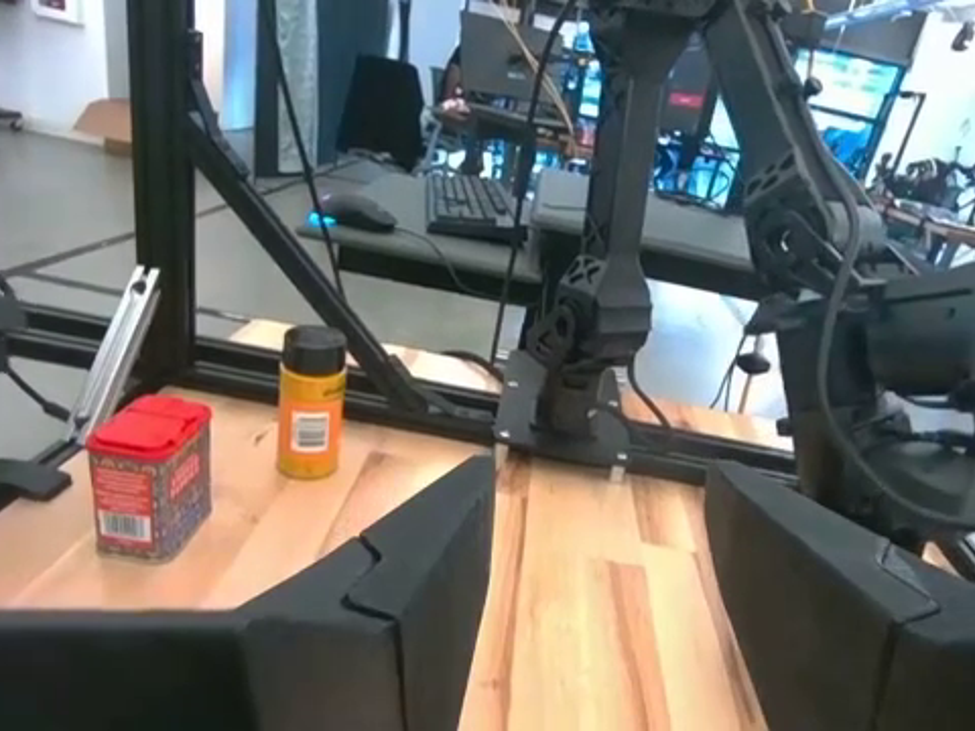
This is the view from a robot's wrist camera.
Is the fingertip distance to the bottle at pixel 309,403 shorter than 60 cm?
yes
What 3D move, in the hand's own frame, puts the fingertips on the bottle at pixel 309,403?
left by 18.9 cm, down by 13.7 cm, forward by 34.7 cm
